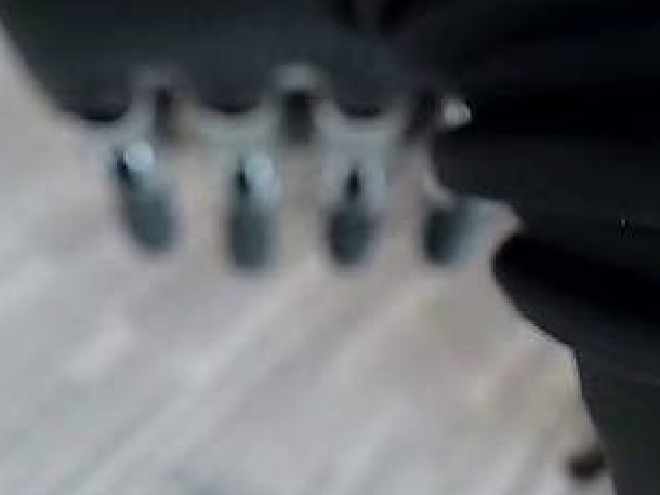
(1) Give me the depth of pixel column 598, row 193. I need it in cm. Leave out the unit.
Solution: 5.7
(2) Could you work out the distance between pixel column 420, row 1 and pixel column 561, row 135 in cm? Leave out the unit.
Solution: 1.8
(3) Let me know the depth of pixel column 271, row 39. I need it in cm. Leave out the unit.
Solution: 6.9
